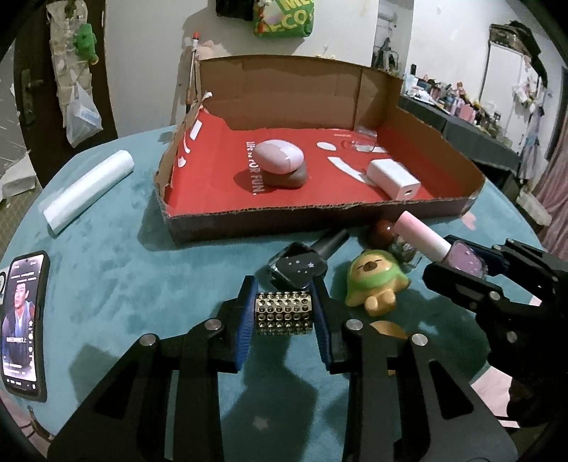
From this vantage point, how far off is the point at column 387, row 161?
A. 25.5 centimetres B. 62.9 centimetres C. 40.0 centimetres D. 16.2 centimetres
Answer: A
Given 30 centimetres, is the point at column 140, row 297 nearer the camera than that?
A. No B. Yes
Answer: B
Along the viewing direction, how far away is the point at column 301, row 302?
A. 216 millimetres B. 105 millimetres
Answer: B
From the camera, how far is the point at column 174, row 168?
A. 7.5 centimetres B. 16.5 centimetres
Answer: B
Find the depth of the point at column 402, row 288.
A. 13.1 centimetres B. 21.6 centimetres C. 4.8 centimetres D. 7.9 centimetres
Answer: A
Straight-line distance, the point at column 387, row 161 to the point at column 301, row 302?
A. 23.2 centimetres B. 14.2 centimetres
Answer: A
